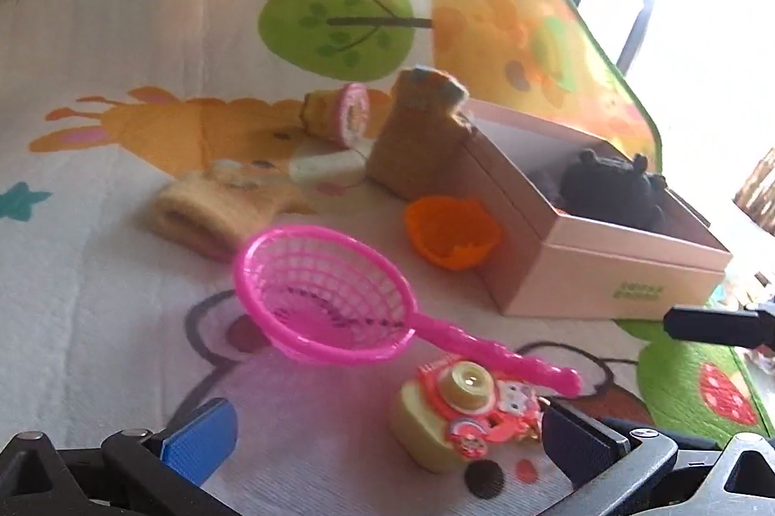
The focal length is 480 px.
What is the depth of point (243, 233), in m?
0.229
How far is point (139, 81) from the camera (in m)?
0.400
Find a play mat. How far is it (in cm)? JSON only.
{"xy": [66, 249], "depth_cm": 19.6}
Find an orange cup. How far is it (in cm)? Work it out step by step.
Position in the image: (451, 233)
Opposite edges: (405, 233), (503, 233)
Span in the image = 503 - 405 = 98 px
Real span ~ 5.7 cm
Distance = focal length * real span / span in the image = 480 * 5.7 / 98 = 27.9 cm
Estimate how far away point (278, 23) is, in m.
0.428
